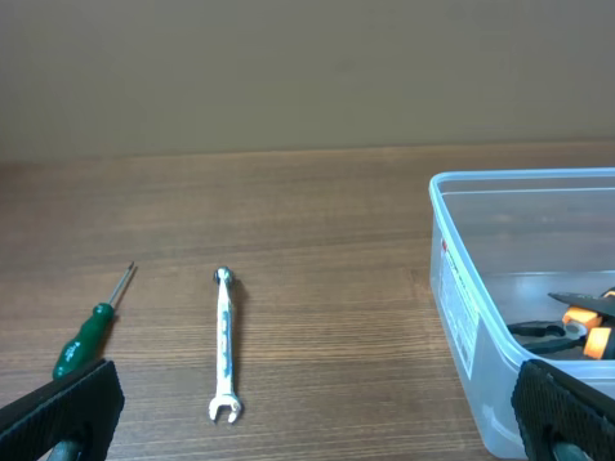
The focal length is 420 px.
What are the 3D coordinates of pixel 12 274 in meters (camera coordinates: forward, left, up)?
(0.399, 0.277, -0.042)

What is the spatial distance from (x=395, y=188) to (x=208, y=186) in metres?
0.232

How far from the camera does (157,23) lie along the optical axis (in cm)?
53.0

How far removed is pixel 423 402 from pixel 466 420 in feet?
0.089

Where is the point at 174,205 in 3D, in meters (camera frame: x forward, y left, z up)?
(0.494, 0.155, 0.029)

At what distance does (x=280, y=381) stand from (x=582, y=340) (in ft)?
0.688

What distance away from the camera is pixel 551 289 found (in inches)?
13.54

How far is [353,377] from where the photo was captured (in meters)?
0.284

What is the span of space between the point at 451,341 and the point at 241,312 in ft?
0.539

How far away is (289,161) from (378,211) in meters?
0.173

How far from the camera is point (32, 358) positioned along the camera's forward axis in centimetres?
31.4

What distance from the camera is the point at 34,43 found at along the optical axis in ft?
1.788

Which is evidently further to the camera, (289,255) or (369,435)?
(289,255)

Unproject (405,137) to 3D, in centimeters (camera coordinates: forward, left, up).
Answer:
(60.6, -14.3, 13.6)

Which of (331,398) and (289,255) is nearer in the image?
(331,398)

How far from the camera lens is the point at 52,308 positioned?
0.359 m

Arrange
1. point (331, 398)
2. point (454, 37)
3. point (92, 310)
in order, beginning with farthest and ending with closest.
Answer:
point (454, 37) > point (92, 310) > point (331, 398)

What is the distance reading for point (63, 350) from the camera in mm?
302

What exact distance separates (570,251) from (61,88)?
2.092 feet

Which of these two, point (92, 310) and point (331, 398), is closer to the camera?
point (331, 398)

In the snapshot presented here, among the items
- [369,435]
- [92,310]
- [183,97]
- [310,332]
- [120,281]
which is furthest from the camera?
[183,97]

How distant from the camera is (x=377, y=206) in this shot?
18.49 inches

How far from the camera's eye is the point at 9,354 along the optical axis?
0.318m
